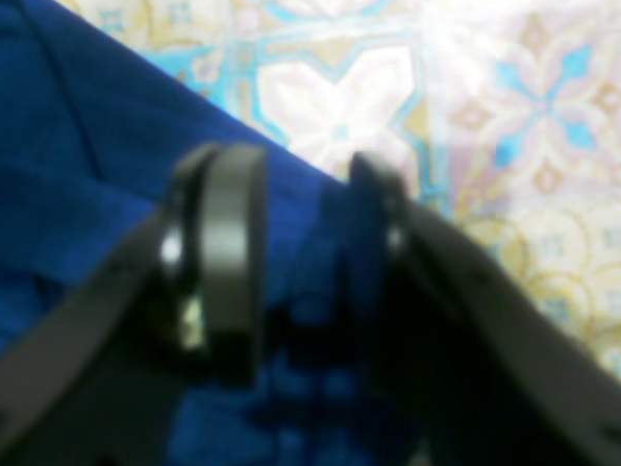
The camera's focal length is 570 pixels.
Question: I'd like the distance from the camera to point 288,180. Report lengths in inches. A rough figure will do. Say it as you would aloud.
Answer: Nine inches

Question: What is the true 3D distance from point 288,180 to point 395,154 in inches? A rough figure will do. Say it as you would aloud.
Answer: Two inches

Question: What is the distance between point 532,154 and point 195,449, measured point to point in inches? A rough figure will do. Say it as you would aloud.
Answer: Seven inches

Question: what is distance of point 314,255 to the camera
Report lengths in inches. A rough figure will do. Say it as you would aloud.
Answer: Nine inches

Question: Camera-to-point 330,300 range in inches? A rough figure will do. Say it as you would aloud.
Answer: Nine inches

